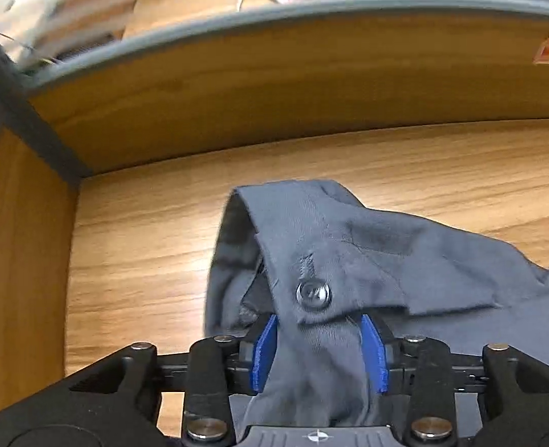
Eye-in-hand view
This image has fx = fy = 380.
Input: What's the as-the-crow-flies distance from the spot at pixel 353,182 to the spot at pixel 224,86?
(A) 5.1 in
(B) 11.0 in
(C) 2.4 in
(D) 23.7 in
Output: A
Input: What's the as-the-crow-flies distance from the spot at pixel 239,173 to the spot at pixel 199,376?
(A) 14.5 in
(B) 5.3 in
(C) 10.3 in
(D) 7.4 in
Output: C
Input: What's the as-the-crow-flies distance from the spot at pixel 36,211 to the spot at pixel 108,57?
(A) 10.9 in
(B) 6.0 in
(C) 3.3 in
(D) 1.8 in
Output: B
